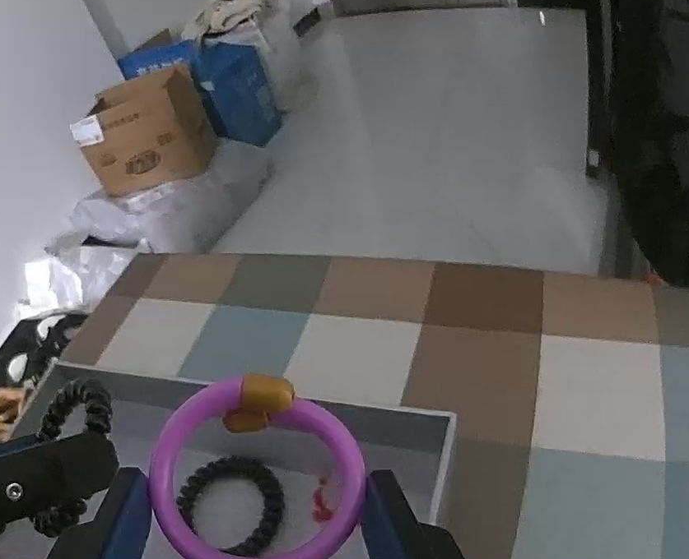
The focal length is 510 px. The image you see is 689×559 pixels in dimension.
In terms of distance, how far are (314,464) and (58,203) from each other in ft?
3.606

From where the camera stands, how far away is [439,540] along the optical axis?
8.6cm

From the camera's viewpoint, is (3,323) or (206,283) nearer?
(206,283)

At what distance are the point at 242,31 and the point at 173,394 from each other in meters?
1.329

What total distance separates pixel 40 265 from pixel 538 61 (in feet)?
5.182

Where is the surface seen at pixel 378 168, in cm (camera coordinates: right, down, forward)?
(8.4, -26.2, 118.0)

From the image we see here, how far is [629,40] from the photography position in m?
0.370

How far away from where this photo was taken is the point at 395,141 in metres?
1.262

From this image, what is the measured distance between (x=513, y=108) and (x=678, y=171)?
3.378 ft

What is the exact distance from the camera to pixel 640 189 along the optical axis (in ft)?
1.374

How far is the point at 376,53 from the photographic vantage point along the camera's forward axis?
1787 mm

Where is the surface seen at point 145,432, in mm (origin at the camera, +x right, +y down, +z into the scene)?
(-98, 75, 229)

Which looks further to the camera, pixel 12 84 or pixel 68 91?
pixel 68 91

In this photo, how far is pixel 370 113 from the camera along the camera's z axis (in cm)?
140.7

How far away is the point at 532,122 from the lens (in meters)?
1.217

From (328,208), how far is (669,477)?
0.972m

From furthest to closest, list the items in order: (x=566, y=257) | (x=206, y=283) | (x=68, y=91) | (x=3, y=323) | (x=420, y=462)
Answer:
1. (x=68, y=91)
2. (x=3, y=323)
3. (x=566, y=257)
4. (x=206, y=283)
5. (x=420, y=462)

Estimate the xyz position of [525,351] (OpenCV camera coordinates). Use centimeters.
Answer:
(9.0, 3.3, 23.7)

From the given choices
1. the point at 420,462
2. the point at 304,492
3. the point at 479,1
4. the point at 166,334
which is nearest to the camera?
the point at 420,462

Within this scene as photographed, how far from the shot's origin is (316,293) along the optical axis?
0.297 m

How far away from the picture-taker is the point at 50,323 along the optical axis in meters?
0.935

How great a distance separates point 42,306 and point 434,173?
91.9 cm

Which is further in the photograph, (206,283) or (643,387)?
(206,283)
